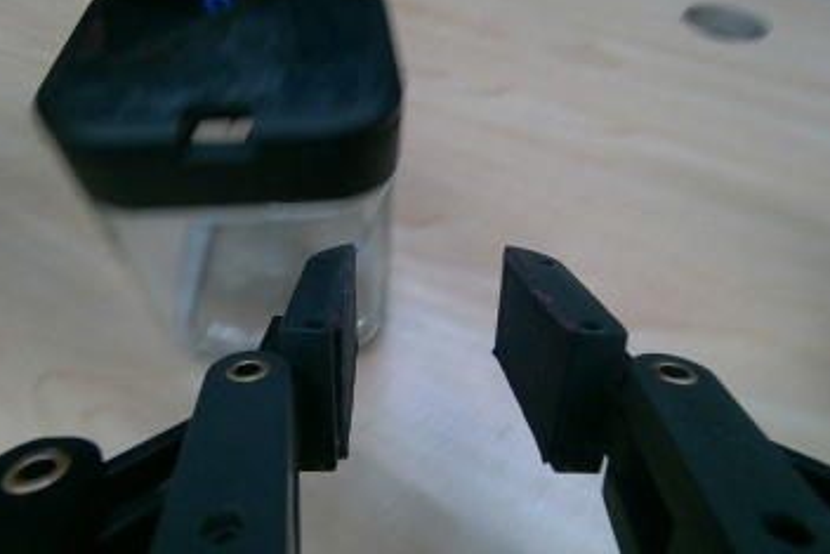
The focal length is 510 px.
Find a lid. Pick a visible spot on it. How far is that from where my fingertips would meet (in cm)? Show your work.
Where the fingertips would meet: at (426, 300), depth ≈ 11.2 cm
Lid: at (218, 100), depth ≈ 10.1 cm
Ahead = object depth - fingertip depth = 10.1 - 11.2 = -1.1 cm
Right of the fingertips ≈ -4.2 cm
Down from the fingertips ≈ -4.0 cm
Total distance = √(ahead² + right² + down²) = √((-1.1)² + (-4.2)² + (-4.0)²) = 5.9 cm
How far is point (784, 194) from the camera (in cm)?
21.5
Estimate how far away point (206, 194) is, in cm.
10.2
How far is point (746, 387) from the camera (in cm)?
15.8
